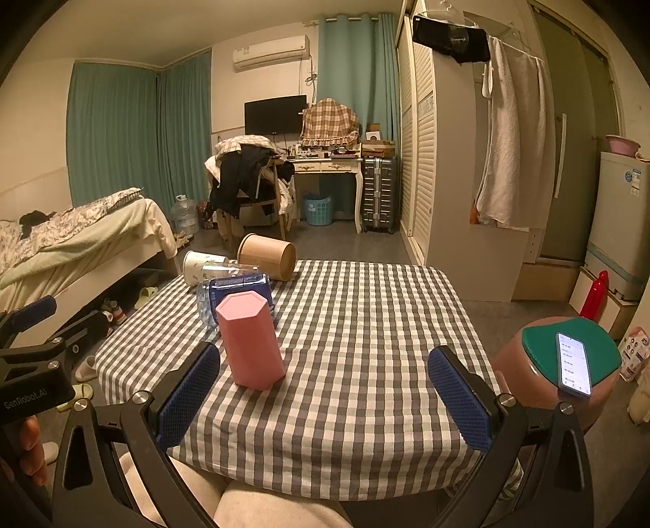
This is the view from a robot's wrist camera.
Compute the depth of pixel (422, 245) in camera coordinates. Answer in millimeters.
Somewhere near 1581 mm.
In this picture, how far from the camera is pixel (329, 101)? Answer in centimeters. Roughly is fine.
About 217 cm.
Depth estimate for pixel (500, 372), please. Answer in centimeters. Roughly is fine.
37 cm from the camera.
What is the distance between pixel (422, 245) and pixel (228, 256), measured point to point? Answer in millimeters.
They're about 1499 mm apart.
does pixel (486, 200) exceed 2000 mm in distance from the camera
no
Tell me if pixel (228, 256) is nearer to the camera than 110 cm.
no
